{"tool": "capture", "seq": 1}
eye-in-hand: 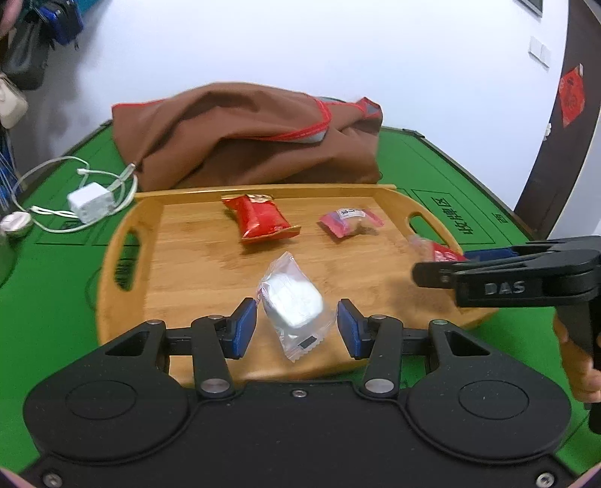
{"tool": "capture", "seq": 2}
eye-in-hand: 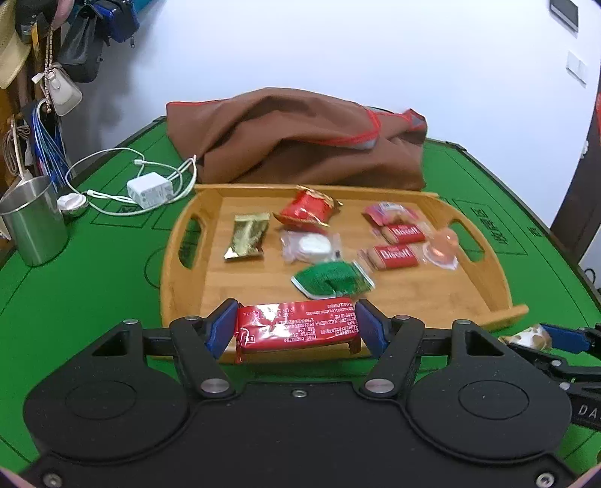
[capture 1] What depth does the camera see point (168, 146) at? 0.32 m.
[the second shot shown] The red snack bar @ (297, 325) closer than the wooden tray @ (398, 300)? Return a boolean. true
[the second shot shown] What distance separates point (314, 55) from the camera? Its depth is about 0.67 m.
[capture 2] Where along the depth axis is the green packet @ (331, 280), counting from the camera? I'd estimate 0.24 m.
